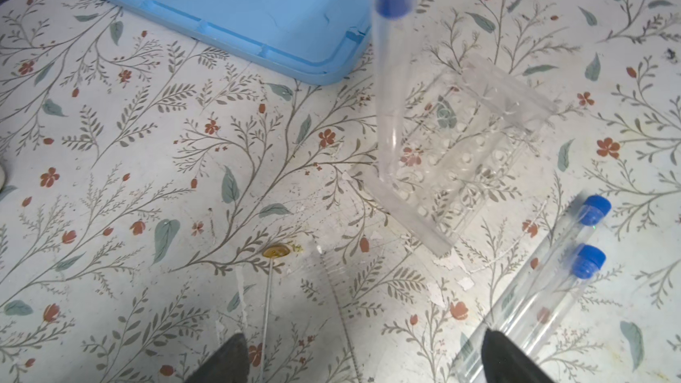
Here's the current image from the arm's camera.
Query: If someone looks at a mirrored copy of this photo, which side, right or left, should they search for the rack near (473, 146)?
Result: left
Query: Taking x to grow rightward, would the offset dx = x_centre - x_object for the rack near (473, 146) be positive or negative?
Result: negative
